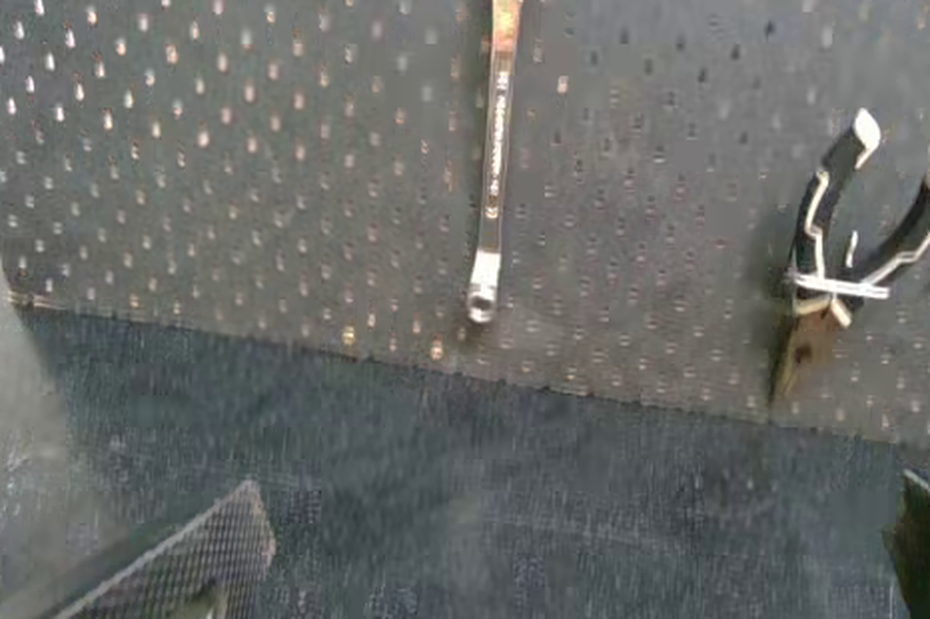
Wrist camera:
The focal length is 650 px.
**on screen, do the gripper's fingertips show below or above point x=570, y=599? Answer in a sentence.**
In the camera image, the gripper's fingertips are above point x=570, y=599.

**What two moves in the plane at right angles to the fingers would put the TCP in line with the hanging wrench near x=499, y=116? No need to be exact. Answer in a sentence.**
Correction is 4 cm to the left and 1 cm up.

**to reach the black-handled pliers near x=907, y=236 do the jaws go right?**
yes

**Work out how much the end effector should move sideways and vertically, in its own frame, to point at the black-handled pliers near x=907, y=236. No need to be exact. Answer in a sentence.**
To line the gripper up with the black-handled pliers near x=907, y=236 in its own frame, it should move 14 cm to the right and 4 cm down.

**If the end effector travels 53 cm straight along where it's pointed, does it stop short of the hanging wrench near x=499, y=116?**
no

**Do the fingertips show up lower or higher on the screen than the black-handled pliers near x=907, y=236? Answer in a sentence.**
The fingertips are lower in the photo.

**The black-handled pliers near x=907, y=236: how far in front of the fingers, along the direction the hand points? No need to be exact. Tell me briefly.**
20 cm more.

